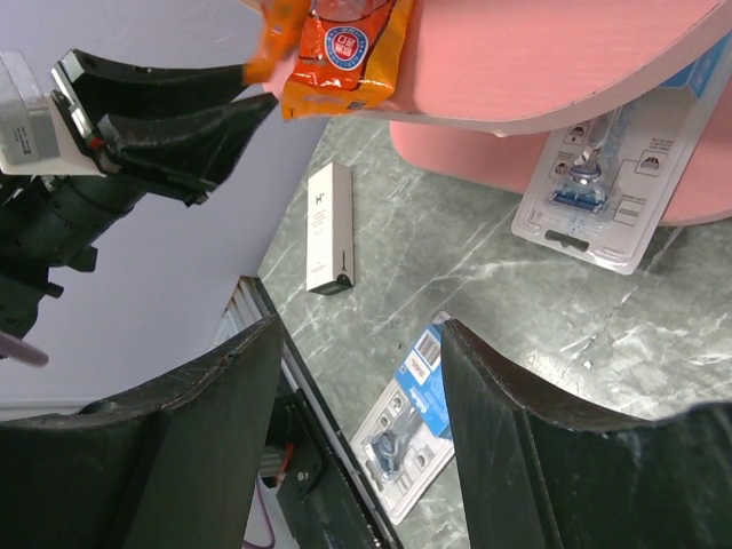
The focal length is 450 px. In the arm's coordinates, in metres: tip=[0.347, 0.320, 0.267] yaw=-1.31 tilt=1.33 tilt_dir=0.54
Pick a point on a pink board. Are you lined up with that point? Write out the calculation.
Pink board: pixel (478, 157)
Where the gripper would land if lowered vertically: (642, 378)
Offset right in the image: about -0.092 m
Offset up in the image: about 0.204 m
Image right, in the arm's axes = (cos(yaw), sin(yaw)) = (cos(-1.31), sin(-1.31)) = (0.258, -0.966)
Image up, in the arm's axes = (-sin(yaw), cos(yaw)) = (0.966, 0.258)
Move = offset right * image right + offset up * image up = -0.092 * (0.258, -0.966) + 0.204 * (0.966, 0.258) = (0.173, 0.142) m
Goal = tip + move = (0.347, 0.320) + (0.173, 0.142) = (0.520, 0.462) m
Distance to move = sqrt(0.173^2 + 0.142^2) = 0.224 m
Lined up (within 0.02 m)? 0.224 >= 0.02, so no
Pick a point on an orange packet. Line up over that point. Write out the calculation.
Orange packet: pixel (347, 68)
Where the gripper would land if lowered vertically: (642, 378)
Offset right in the image: about -0.042 m
Offset up in the image: about 0.153 m
Image right, in the arm's axes = (cos(yaw), sin(yaw)) = (cos(-1.31), sin(-1.31)) = (0.258, -0.966)
Image up, in the arm's axes = (-sin(yaw), cos(yaw)) = (0.966, 0.258)
Move = offset right * image right + offset up * image up = -0.042 * (0.258, -0.966) + 0.153 * (0.966, 0.258) = (0.137, 0.080) m
Goal = tip + move = (0.347, 0.320) + (0.137, 0.080) = (0.484, 0.400) m
Distance to move = sqrt(0.137^2 + 0.080^2) = 0.159 m
Lined up already (within 0.02 m)? 0.159 >= 0.02, so no
